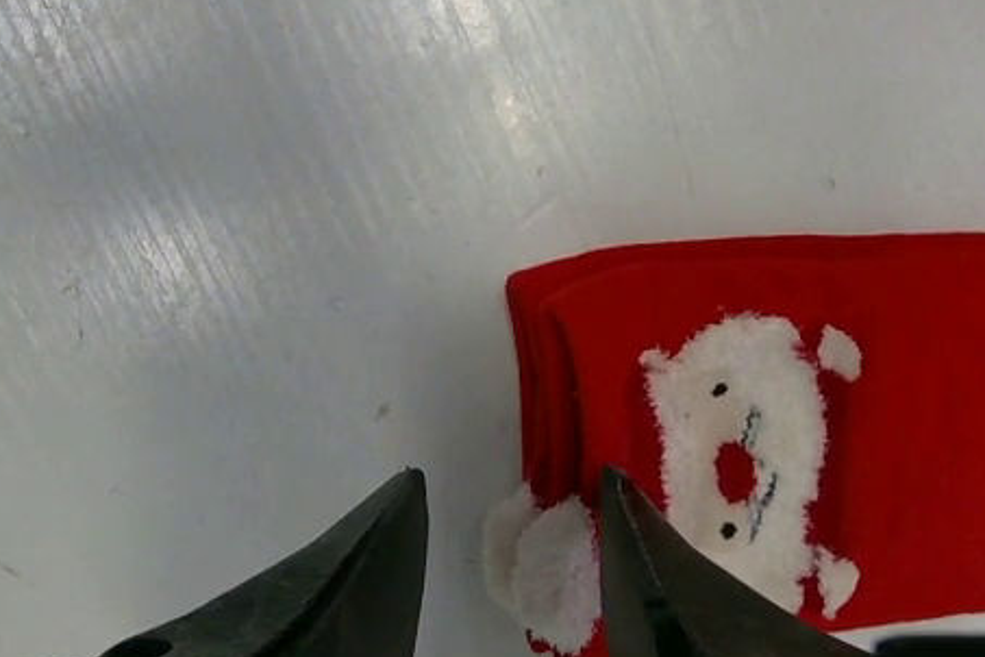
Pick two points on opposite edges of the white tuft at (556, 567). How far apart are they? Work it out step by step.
Physical span ≈ 2.7 cm
Edge pixels: (556, 505), (556, 649)
Span in pixels = 649 - 505 = 144 px
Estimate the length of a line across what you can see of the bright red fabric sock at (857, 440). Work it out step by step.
Physical span ≈ 8.1 cm
Edge pixels: (846, 238), (867, 625)
Span in pixels = √((867 - 846)² + (625 - 238)²) = 388 px
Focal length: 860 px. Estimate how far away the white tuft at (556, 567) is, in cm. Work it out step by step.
Depth = focal length × physical span / span in pixels = 860 × 2.7 / 144 = 16.1 cm
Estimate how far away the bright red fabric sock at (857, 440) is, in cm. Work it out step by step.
Depth = focal length × physical span / span in pixels = 860 × 8.1 / 388 = 18.0 cm
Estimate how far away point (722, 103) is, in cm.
16.3
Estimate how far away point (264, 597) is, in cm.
9.2
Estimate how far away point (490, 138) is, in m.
0.16
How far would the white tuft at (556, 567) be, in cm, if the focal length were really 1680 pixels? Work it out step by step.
Depth = focal length × physical span / span in pixels = 1680 × 2.7 / 144 = 31.5 cm
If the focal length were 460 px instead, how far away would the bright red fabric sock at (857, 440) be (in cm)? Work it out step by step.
Depth = focal length × physical span / span in pixels = 460 × 8.1 / 388 = 9.6 cm
